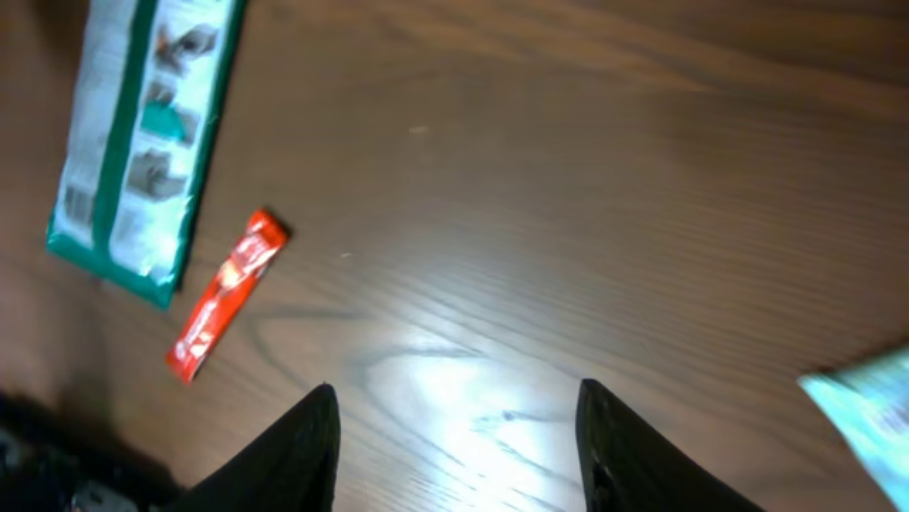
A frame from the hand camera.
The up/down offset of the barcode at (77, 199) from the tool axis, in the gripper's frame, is 0.041 metres down.
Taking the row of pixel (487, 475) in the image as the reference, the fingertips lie above it.
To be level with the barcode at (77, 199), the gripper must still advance 0.276 metres.
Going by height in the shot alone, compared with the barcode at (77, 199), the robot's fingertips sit lower.
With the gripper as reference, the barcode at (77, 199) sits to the left.
